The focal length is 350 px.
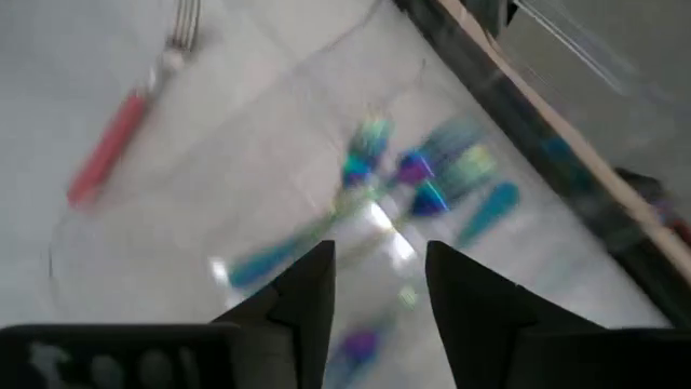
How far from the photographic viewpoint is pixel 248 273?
247mm

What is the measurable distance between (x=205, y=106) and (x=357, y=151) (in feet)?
0.426

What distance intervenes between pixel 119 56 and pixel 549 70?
1.141 ft

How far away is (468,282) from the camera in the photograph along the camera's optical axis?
77 millimetres

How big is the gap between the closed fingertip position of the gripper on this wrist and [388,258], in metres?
0.136

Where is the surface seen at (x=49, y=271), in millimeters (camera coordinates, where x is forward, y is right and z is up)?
(257, -223, -55)

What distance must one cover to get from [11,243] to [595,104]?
1.440ft

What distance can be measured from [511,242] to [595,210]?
61 millimetres

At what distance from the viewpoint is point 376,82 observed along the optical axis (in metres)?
0.276

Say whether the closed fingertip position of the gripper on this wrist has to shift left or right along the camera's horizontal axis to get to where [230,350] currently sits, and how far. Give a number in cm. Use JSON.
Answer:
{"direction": "left", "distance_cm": 2.2}

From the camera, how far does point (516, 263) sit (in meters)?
0.231

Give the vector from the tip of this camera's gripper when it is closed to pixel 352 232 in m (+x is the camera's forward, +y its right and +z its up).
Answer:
(0.139, -0.009, -0.006)

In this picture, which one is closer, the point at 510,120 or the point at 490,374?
the point at 490,374

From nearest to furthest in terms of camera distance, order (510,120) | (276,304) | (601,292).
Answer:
(276,304) → (601,292) → (510,120)

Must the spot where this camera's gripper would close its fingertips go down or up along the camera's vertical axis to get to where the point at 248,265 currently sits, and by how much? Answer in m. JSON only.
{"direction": "down", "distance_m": 0.029}

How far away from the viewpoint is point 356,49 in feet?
0.938

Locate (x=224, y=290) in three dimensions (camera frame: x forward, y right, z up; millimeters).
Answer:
(245, -89, -65)

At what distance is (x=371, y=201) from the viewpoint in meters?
0.253

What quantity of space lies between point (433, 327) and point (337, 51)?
8.74 inches

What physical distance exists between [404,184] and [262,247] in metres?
0.111

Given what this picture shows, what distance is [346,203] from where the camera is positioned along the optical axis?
254 mm

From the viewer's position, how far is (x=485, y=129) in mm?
259

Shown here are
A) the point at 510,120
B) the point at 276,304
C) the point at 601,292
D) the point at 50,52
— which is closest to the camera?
the point at 276,304

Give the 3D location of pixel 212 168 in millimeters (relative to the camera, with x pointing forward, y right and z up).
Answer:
(269, -106, 23)

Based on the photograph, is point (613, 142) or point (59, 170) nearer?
point (613, 142)

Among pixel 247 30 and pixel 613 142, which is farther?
pixel 247 30

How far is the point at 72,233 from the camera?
0.864 ft
